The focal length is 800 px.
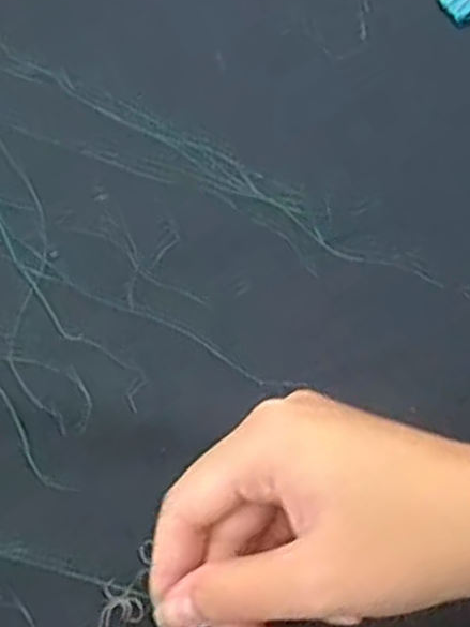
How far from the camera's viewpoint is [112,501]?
0.980 ft

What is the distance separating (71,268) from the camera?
35.9cm

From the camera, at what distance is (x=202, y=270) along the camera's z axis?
0.361 m

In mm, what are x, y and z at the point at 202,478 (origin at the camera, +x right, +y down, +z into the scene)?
(-10, 49, 255)

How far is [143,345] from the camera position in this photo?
337 mm

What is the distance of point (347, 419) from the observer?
24.9cm

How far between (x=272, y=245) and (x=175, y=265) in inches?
1.84

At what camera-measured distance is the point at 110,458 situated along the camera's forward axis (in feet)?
1.002

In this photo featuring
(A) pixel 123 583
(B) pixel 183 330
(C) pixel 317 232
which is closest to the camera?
(A) pixel 123 583

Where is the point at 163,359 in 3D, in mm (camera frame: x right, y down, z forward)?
(-29, 18, 333)

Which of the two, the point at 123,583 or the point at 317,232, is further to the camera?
the point at 317,232

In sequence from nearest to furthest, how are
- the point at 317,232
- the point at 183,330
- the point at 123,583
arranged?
the point at 123,583 < the point at 183,330 < the point at 317,232

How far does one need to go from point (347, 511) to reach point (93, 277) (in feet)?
0.561

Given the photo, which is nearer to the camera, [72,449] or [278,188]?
[72,449]

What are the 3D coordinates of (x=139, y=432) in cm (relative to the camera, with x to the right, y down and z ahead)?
(-3.5, 4.3, 31.1)

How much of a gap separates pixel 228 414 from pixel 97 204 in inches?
5.03

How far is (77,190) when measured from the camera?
38.6 centimetres

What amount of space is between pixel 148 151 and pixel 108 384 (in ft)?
0.445

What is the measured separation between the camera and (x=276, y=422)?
24.8 cm

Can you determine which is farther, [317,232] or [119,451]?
[317,232]

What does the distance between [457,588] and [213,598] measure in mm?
71

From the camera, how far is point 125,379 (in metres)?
0.324
